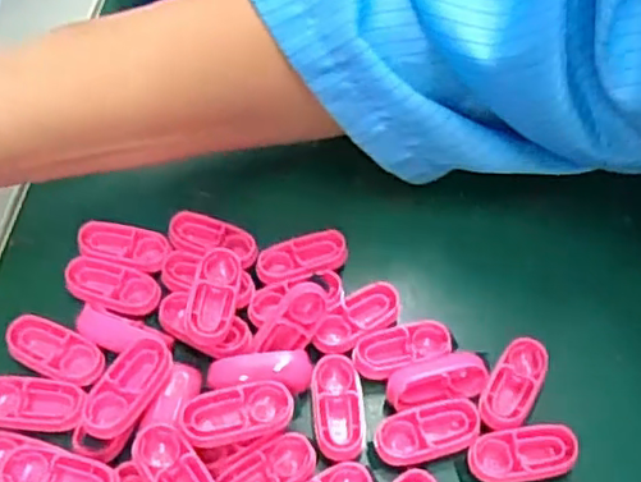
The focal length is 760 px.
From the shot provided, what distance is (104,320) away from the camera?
259 mm

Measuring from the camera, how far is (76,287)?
0.273 meters

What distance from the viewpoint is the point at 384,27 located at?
0.261 m

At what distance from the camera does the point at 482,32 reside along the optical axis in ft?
0.823

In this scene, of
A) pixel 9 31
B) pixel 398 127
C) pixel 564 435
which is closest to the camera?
pixel 564 435

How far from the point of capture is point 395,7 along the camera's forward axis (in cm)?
25.9

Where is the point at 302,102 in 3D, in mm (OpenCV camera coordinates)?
(-6, -50, 270)

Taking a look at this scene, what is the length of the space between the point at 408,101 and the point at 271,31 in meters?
0.053

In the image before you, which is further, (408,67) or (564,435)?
(408,67)

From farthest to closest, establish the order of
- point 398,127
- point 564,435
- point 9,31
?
point 9,31, point 398,127, point 564,435

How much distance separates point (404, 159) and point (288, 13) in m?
0.069

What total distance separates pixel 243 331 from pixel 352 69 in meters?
0.097

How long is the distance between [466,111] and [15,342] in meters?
0.176

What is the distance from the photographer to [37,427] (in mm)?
245

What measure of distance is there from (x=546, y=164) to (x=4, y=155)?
19.4 cm

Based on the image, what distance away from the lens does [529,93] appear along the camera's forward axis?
26.7cm

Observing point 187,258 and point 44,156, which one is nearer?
point 44,156

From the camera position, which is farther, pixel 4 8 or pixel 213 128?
pixel 4 8

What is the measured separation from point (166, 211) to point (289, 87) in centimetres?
8.5

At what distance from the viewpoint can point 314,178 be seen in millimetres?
322

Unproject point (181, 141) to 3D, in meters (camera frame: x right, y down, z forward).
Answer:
(-0.050, -0.036, 0.271)

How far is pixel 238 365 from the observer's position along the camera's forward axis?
25.1cm

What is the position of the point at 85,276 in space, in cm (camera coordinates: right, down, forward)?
(-8.4, 1.2, 27.6)
